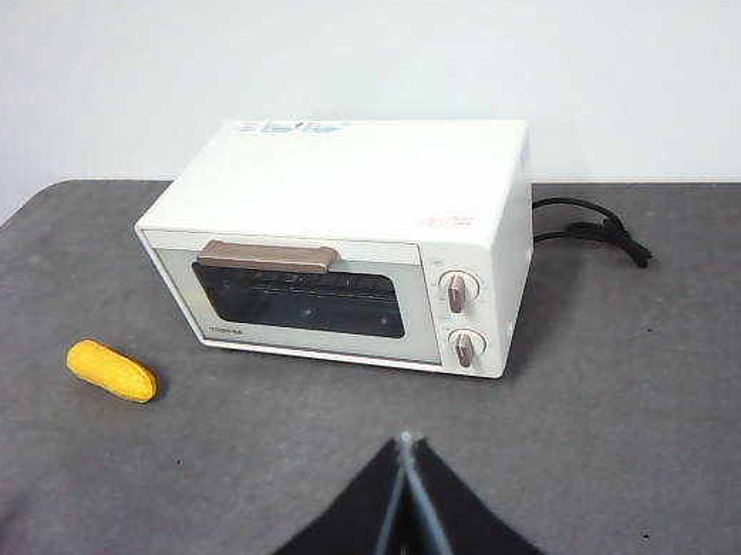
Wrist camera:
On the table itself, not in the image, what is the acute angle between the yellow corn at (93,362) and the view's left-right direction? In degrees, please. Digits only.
29
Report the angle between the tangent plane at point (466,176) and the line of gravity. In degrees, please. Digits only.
89
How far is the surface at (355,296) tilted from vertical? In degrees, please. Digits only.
2
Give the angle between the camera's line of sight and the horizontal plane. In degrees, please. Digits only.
40
